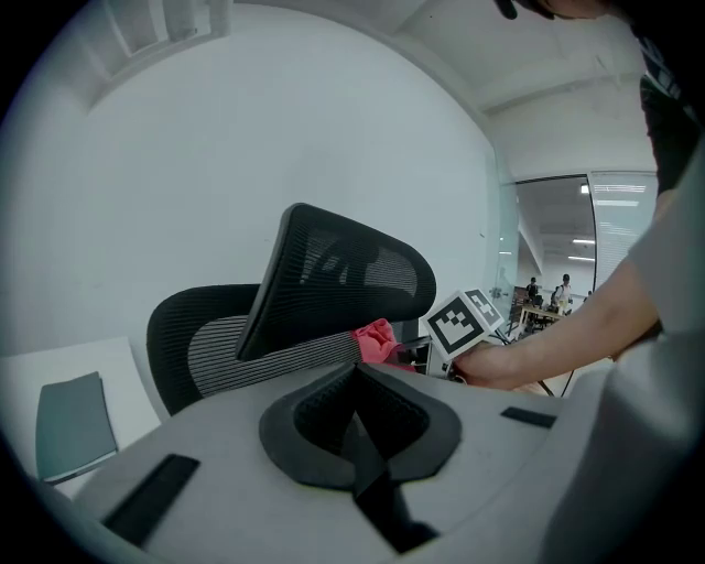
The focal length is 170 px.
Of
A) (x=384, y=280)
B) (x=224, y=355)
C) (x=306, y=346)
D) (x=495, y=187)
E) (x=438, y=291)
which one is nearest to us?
(x=224, y=355)

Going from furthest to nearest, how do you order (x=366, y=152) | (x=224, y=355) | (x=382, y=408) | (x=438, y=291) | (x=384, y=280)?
(x=438, y=291), (x=366, y=152), (x=384, y=280), (x=224, y=355), (x=382, y=408)

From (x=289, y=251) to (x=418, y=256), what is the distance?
0.273m

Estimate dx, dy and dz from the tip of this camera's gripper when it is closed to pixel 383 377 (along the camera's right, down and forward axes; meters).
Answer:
(0.009, 0.001, -0.025)

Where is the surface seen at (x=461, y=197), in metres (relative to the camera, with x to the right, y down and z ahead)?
(0.679, -0.530, 0.884)

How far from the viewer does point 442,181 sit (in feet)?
2.569

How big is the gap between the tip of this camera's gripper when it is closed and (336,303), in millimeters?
115

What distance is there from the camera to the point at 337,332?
249 millimetres

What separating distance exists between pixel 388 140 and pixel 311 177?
0.425 metres

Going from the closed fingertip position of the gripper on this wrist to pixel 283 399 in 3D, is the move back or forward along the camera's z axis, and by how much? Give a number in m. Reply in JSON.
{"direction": "back", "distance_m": 0.049}

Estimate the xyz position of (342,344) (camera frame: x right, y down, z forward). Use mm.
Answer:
(-20, 104, 262)

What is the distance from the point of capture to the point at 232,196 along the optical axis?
1.266 feet

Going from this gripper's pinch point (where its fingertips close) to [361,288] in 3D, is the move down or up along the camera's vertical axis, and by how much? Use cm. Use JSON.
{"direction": "up", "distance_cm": 4.3}

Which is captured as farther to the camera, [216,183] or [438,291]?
[438,291]

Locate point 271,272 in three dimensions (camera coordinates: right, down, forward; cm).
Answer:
(-5.8, -0.6, 10.9)

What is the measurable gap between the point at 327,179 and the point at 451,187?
76.4cm

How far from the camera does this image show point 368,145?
1.839 feet

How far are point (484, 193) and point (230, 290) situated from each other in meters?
1.656

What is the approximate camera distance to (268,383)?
73 mm

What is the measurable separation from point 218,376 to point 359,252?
0.806 feet

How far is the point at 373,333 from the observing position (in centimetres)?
28.2

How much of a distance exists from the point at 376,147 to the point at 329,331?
72.9 centimetres

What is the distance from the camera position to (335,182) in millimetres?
523

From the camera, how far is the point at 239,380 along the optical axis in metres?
0.156

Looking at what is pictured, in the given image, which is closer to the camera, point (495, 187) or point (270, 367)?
point (270, 367)

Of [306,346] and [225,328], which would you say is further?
[306,346]

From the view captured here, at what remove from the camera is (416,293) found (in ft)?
1.081
